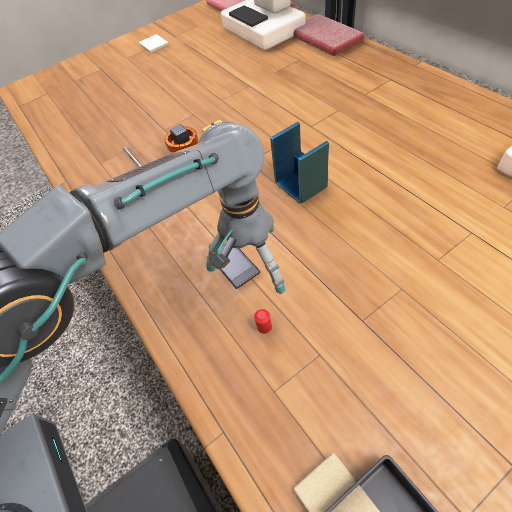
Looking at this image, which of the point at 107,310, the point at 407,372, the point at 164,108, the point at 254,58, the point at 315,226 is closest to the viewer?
the point at 407,372

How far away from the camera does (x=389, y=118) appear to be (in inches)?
50.28

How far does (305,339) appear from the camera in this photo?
2.829 feet

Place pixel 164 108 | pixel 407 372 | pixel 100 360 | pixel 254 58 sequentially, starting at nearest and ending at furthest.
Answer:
pixel 407 372 → pixel 164 108 → pixel 254 58 → pixel 100 360

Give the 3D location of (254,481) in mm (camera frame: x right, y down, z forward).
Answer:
(-3, 427, 713)

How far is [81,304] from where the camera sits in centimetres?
195.9

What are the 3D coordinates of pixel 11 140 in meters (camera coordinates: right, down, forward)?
(-1.898, -0.896, 2.919)

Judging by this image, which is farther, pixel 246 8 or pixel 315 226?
pixel 246 8

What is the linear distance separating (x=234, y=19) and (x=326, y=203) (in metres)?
1.130

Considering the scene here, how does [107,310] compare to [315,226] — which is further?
[107,310]

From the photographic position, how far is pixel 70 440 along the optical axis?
157.2 cm

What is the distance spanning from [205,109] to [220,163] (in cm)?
108.3

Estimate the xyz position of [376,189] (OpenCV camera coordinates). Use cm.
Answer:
(35.2, -19.4, 109.9)

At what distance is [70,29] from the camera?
3247mm

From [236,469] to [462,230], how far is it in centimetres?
79.2

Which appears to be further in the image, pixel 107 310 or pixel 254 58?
pixel 107 310

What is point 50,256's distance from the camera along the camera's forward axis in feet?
1.147

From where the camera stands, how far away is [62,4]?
3.107m

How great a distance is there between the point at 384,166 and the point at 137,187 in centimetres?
93.9

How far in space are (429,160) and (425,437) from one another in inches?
31.09

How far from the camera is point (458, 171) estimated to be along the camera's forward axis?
1.101 metres

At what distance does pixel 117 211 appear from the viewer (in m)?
0.384

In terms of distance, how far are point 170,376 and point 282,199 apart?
58.5 cm
